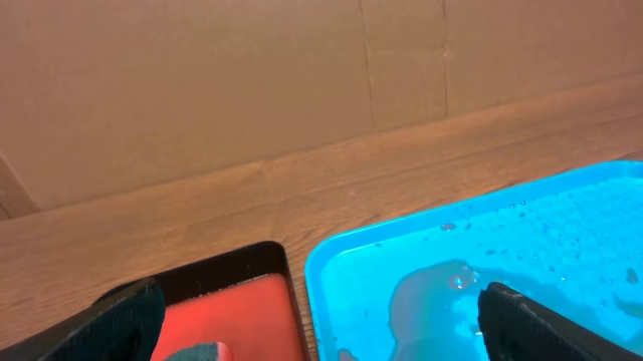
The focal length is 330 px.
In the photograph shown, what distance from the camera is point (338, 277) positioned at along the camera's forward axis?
326mm

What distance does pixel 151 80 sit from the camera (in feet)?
1.78

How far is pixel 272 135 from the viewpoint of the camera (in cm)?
61.0

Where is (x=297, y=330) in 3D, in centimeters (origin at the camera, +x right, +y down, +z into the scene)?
(-2.2, 12.8, 27.8)

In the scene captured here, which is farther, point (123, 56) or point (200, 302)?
point (123, 56)

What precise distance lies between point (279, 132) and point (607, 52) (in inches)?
25.39

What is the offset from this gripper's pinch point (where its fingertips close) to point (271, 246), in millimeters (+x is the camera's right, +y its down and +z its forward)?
(-51, 31, 233)

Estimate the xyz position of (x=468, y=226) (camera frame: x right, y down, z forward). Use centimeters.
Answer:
(15.8, 4.9, 35.4)

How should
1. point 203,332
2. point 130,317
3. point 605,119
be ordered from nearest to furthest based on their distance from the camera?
point 130,317 → point 203,332 → point 605,119

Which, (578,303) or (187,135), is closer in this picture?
(578,303)

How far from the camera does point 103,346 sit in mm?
70

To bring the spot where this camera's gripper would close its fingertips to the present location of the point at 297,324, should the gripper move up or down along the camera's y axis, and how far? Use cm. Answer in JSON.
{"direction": "down", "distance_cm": 8.9}

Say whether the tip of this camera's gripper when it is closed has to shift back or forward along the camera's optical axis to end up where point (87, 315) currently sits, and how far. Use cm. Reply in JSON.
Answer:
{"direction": "back", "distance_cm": 2.7}

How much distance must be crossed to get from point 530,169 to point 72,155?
743mm

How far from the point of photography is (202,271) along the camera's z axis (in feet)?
1.07

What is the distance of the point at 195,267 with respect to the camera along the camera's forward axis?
1.060 ft

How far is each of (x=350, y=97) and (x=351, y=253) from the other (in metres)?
0.34

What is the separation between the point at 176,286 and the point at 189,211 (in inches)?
7.91

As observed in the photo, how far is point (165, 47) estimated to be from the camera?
1.717 ft

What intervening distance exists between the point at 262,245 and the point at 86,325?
0.874ft

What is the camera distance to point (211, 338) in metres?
0.29

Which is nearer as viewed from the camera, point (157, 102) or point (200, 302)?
point (200, 302)

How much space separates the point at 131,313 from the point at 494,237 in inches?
13.30

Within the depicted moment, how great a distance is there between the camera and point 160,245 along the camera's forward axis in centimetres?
44.3

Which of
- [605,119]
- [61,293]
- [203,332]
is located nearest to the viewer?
[203,332]

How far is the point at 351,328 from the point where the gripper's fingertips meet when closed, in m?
0.20

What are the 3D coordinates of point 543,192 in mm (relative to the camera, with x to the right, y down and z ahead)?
(254, 12, 374)
